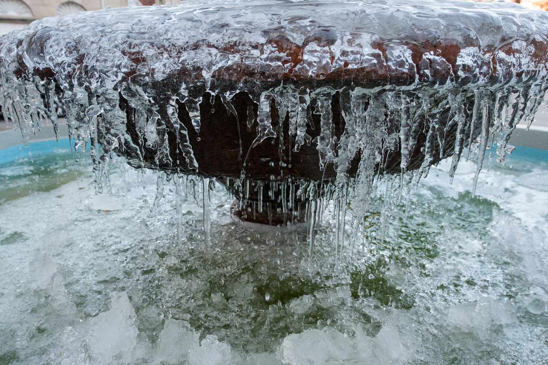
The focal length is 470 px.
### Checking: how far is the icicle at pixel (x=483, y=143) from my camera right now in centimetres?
114.5 centimeters

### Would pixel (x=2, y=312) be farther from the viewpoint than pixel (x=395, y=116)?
Yes

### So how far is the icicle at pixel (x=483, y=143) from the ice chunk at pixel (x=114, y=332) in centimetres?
101.5 centimeters

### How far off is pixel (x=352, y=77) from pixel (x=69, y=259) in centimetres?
113.3 centimeters

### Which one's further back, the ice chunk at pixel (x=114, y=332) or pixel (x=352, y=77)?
The ice chunk at pixel (x=114, y=332)

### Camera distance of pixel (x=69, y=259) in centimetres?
153.1 centimeters

